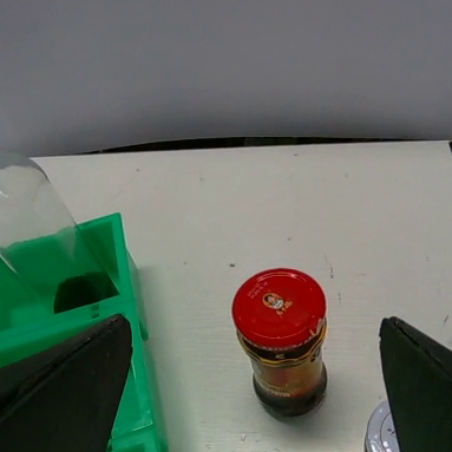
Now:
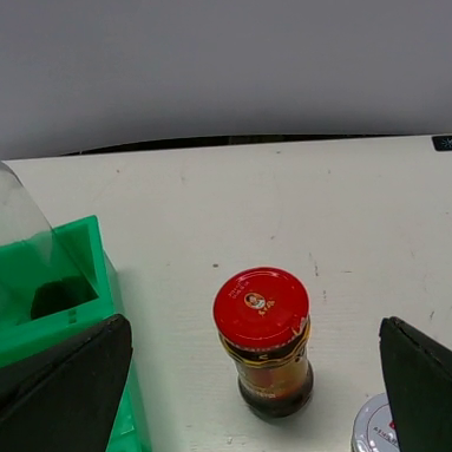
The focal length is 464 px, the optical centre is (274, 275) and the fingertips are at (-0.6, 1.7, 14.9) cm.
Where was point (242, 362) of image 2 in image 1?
[259, 361]
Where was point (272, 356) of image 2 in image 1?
[288, 356]
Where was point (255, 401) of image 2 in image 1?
[269, 400]
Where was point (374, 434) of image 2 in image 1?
[388, 435]
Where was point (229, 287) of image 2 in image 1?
[248, 287]
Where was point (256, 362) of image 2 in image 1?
[273, 361]
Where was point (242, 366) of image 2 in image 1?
[258, 364]
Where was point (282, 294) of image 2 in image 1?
[300, 295]
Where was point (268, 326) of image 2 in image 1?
[286, 326]
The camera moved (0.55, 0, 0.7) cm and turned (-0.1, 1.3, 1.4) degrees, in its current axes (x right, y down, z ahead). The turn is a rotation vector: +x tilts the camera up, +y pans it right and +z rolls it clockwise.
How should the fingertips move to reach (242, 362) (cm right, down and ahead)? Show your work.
In image 1: (259, 361)
Lens distortion: small
Corrected for the turn = (259, 361) rotated by (0.1, -1.3, -1.4) degrees = (251, 361)
Shift in x = 251 - 242 = 9 px, too small to triangulate
Depth ≈ 32.2 cm
Right of the camera = (x - centre x) * depth / focal length = (242 - 274) * 32.2 / 464 = -2.2 cm
Down from the camera = (y - centre y) * depth / focal length = (362 - 275) * 32.2 / 464 = 6.0 cm
From the fingertips = (right, down, depth) - fingertips = (-2.2, 6.0, 32.2) - (-0.6, 1.7, 14.9) = (-1.6, 4.3, 17.3) cm
Would the fingertips close on that exact spot? no
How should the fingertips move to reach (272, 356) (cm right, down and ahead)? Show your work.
In image 1: (288, 356)
Lens distortion: small
Corrected for the turn = (288, 356) rotated by (0.1, -1.3, -1.4) degrees = (279, 355)
Shift in x = 279 - 272 = 7 px, too small to triangulate
Depth ≈ 31.1 cm
Right of the camera = (x - centre x) * depth / focal length = (272 - 274) * 31.1 / 464 = -0.1 cm
Down from the camera = (y - centre y) * depth / focal length = (356 - 275) * 31.1 / 464 = 5.4 cm
From the fingertips = (right, down, depth) - fingertips = (-0.1, 5.4, 31.1) - (-0.6, 1.7, 14.9) = (0.5, 3.7, 16.2) cm
Would the fingertips close on that exact spot? no
